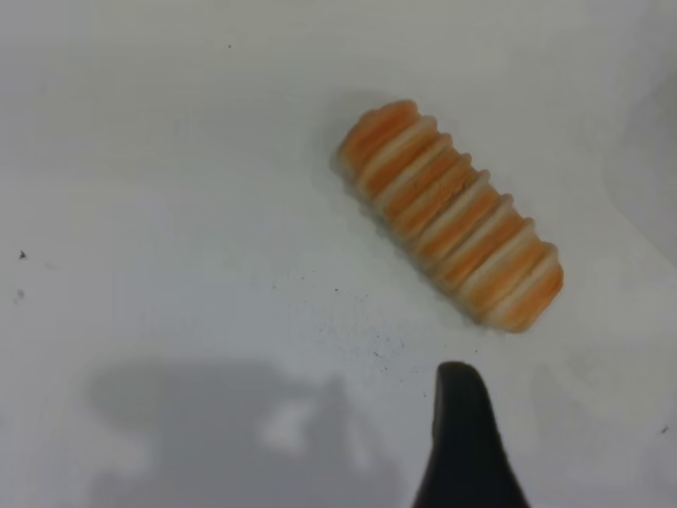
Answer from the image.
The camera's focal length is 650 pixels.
Camera distance of the spot at pixel (617, 332)? 0.360 m
How far off is the spot at pixel (604, 75) from whoever took this picture? 0.402 m
Need to know how much deeper the spot at pixel (546, 90) is than the spot at pixel (319, 271). 0.057 m
